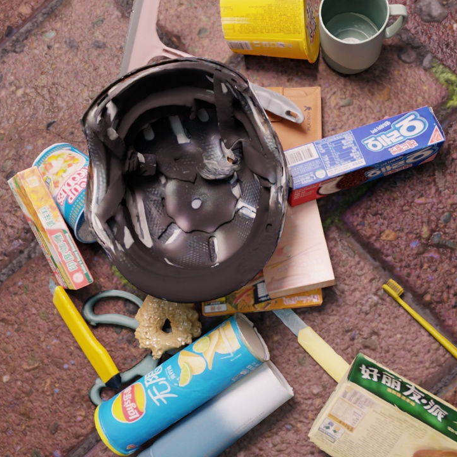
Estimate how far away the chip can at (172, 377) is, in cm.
69.8
